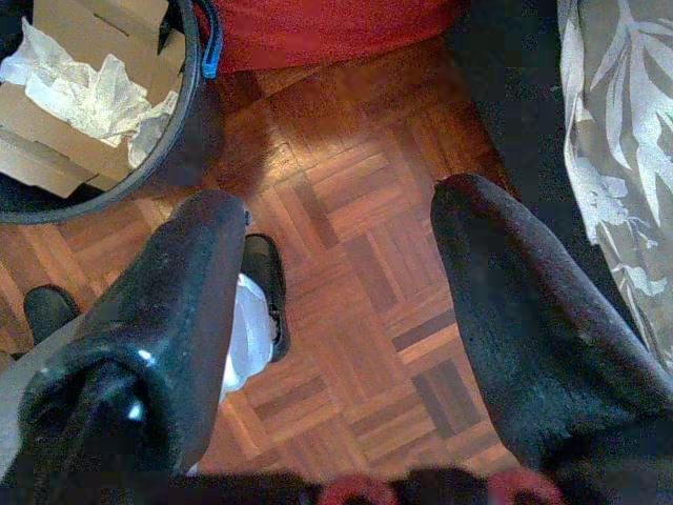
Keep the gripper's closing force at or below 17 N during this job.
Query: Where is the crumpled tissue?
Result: It is lying on cardboard inside the dark round container.
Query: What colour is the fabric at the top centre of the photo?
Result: Red
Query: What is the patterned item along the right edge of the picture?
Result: Fabric with a leaf print
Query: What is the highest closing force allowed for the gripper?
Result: 17 N
Query: Need to know the nearer one: the surface at x=343, y=61 or the surface at x=65, y=44.
Result: surface at x=65, y=44
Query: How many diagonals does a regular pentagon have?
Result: A regular pentagon has five diagonals.
